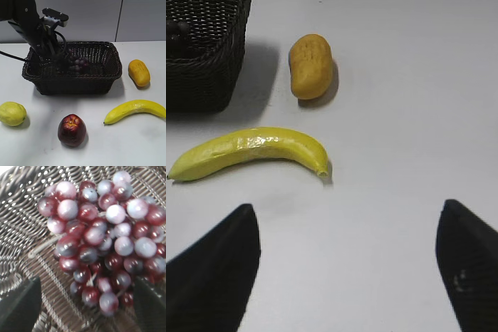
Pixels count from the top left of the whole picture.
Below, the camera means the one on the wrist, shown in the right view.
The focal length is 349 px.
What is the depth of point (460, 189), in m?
0.403
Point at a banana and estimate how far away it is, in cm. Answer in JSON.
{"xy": [249, 152], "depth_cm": 41.9}
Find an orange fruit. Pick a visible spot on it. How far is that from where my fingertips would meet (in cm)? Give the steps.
Where the fingertips would meet: at (350, 231), depth ≈ 12.1 cm
Orange fruit: at (311, 65), depth ≈ 48.5 cm
Forward = object depth − fingertip depth = 48.5 − 12.1 = 36.4 cm
Right of the fingertips ≈ -5.7 cm
Down from the fingertips ≈ -15.3 cm
Straight-line distance = √(forward² + right² + down²) = √(36.4² + (-5.7)² + (-15.3)²) = 39.9 cm
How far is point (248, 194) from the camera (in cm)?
41.6
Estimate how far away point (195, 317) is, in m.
0.072
